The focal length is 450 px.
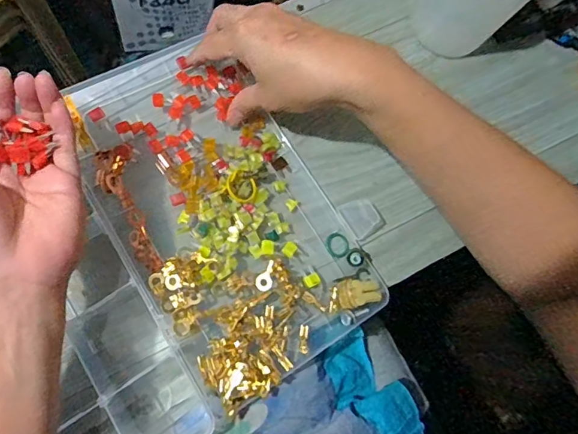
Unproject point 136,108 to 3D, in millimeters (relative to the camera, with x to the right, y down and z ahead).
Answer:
(-131, -93, 370)

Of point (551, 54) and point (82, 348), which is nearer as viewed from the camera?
point (82, 348)

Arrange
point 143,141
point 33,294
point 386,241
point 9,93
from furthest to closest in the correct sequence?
point 386,241 > point 143,141 > point 9,93 > point 33,294

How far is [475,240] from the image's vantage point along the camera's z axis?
14.15 inches

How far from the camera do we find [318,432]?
34.4cm

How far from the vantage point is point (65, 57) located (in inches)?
37.64

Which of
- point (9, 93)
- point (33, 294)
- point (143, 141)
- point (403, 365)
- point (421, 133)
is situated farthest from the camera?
point (403, 365)

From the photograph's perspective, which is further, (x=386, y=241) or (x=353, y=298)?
(x=386, y=241)

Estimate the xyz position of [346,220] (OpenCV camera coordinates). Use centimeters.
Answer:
(4.4, 0.2, 38.8)

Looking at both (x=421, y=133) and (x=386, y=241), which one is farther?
(x=386, y=241)

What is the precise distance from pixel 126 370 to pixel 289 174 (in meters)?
0.205

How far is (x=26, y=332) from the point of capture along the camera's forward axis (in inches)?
8.92

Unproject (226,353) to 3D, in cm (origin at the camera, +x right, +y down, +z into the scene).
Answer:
(-4.6, 9.7, 32.1)

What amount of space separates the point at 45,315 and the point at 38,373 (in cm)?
3.1

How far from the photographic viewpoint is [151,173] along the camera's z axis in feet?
1.157

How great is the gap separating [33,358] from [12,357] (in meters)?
0.011

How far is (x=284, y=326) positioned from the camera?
0.345 m

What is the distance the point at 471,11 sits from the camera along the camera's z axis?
0.401 m

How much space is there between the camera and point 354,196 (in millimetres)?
395

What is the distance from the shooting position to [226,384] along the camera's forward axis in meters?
0.315

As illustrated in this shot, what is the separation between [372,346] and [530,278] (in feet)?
0.476

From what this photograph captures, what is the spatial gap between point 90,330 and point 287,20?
269mm

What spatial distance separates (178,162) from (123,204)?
5.6 cm
